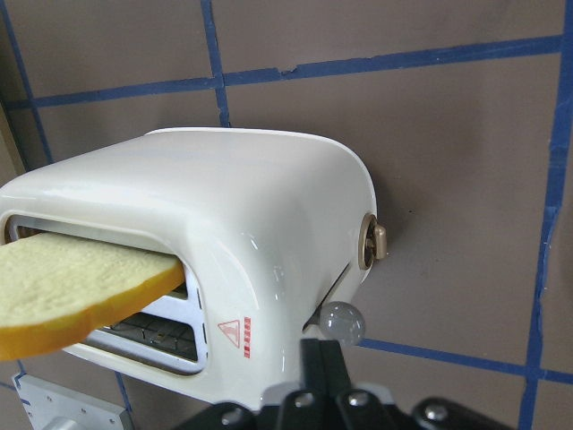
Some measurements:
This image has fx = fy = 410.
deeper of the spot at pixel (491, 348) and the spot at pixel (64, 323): The spot at pixel (491, 348)
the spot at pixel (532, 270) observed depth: 29 cm
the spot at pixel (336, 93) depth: 30 cm
